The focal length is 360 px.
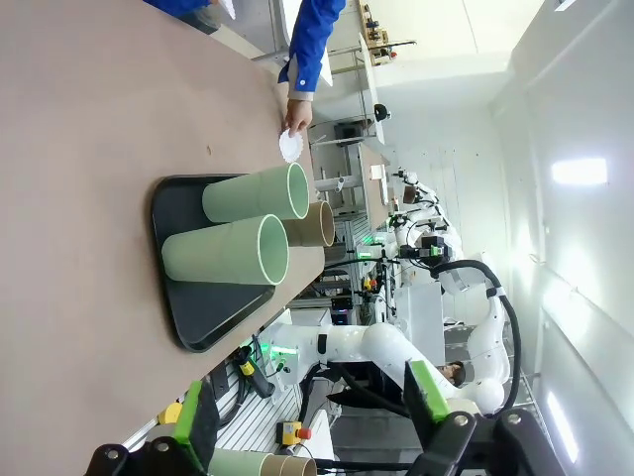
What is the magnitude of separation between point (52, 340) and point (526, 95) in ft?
16.18

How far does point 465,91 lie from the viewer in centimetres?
420.7

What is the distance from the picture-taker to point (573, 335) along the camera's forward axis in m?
2.88

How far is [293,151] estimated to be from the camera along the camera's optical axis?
1043 mm

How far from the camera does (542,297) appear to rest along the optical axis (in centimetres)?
363.7

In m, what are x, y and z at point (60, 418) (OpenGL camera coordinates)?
(-0.251, -0.174, -0.271)

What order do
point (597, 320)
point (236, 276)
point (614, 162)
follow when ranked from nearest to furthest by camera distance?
point (236, 276) → point (614, 162) → point (597, 320)

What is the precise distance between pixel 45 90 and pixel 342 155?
3.97 m

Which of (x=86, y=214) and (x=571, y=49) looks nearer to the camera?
(x=86, y=214)

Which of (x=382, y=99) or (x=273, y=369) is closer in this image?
(x=273, y=369)

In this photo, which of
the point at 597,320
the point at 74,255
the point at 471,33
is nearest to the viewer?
the point at 74,255

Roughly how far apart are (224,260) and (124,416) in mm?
231

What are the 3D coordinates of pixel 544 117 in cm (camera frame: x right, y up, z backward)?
(267.3, 146.2, -331.5)

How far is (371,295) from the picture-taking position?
2727 mm

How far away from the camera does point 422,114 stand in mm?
4616

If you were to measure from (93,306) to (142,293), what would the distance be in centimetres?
8.5

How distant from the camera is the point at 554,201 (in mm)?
3327

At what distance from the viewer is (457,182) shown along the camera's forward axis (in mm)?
4651

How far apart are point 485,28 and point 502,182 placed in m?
2.15

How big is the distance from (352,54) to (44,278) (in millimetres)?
4548

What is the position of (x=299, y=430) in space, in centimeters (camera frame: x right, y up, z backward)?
(-3.2, -57.2, -101.5)

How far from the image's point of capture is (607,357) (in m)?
2.23

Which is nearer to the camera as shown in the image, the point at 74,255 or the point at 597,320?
the point at 74,255
